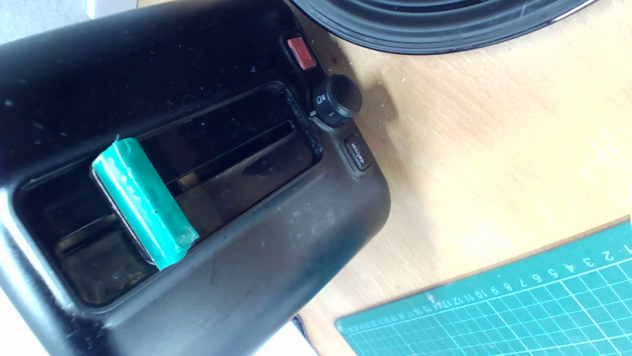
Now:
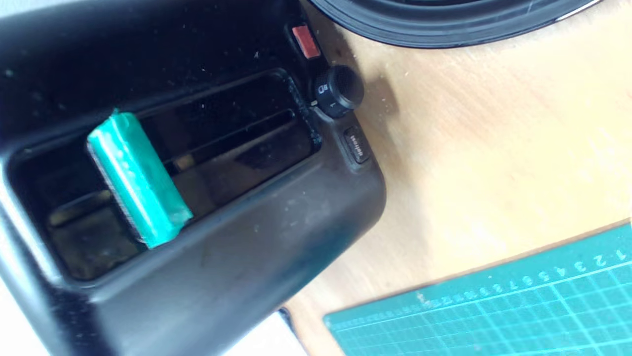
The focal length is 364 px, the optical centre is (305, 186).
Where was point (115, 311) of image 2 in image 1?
[130, 333]
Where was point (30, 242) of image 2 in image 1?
[41, 271]
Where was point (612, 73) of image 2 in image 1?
[609, 69]
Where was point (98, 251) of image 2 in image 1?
[108, 276]
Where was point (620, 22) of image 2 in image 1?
[614, 19]
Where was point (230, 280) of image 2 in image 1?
[240, 296]
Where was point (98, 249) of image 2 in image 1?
[109, 274]
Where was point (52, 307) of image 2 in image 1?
[68, 334]
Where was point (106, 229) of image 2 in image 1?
[116, 253]
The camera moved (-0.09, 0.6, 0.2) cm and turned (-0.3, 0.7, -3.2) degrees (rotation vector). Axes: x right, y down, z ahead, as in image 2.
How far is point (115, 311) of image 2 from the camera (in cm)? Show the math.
In image 1: (130, 333)
Lens distortion: small
With the camera's turn undone = (130, 333) rotated by (0.3, -0.7, 3.2) degrees = (117, 322)
Disparity in y = 322 − 311 = 11 px
Pixels from centre = 322 − 186 = 136 px
Depth = (focal length × move down − pixels from centre × move ahead) / disparity = (364 × 0.6 − 136 × 0.2) / 11 = (218.4 − 27.2) / 11 = 191.2 / 11 = 17.4 cm
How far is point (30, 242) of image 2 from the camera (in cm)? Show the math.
In image 1: (41, 271)
Lens distortion: small
With the camera's turn undone = (41, 271) rotated by (0.3, -0.7, 3.2) degrees = (30, 255)
Disparity in y = 255 − 242 = 13 px
Pixels from centre = 255 − 186 = 69 px
Depth = (focal length × move down − pixels from centre × move ahead) / disparity = (364 × 0.6 − 69 × 0.2) / 13 = (218.4 − 13.8) / 13 = 204.6 / 13 = 15.7 cm
